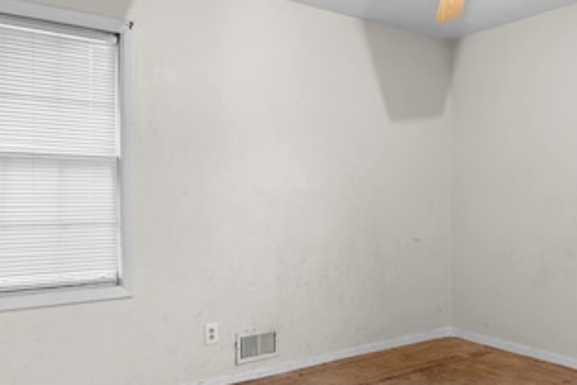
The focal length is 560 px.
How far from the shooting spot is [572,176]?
12.4 ft

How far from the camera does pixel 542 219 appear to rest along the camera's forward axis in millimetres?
3985

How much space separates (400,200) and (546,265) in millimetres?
1221

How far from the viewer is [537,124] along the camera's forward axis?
4032 mm

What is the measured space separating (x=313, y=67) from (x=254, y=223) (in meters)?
1.21

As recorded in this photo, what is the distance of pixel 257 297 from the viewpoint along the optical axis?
384 cm

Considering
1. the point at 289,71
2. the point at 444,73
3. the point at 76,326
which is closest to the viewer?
the point at 76,326

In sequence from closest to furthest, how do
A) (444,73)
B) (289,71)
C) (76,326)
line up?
1. (76,326)
2. (289,71)
3. (444,73)

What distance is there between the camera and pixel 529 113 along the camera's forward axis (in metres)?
4.08

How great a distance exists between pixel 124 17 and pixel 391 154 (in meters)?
2.18

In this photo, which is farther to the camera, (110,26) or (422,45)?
(422,45)

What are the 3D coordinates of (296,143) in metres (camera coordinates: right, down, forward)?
(0.08, -0.35, 4.03)

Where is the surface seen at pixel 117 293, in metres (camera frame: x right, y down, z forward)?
(-0.95, 0.57, 3.34)

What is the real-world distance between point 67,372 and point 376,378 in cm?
186

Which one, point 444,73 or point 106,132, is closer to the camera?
point 106,132

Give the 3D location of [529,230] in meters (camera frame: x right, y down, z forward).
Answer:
(1.83, 0.29, 4.07)

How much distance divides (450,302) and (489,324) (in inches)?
16.9

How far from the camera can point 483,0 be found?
3776mm

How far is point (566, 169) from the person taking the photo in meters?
3.82

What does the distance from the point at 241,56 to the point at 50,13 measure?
1.13 metres

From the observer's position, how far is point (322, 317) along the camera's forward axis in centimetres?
411

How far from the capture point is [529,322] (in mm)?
4040

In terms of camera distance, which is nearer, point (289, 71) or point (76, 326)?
point (76, 326)
